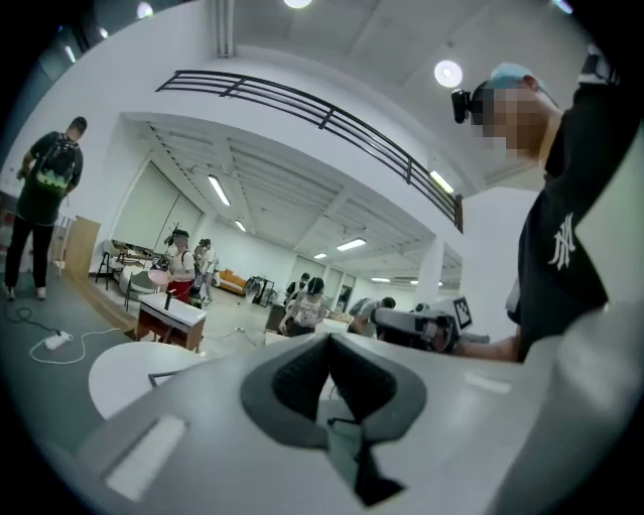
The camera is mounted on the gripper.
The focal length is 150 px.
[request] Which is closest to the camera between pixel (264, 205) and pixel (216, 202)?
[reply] Pixel (264, 205).
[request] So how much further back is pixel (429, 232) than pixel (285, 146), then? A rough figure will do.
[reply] 0.6 meters.
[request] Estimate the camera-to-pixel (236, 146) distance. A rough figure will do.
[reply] 1.8 meters.
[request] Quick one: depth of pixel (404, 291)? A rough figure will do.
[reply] 5.5 meters.
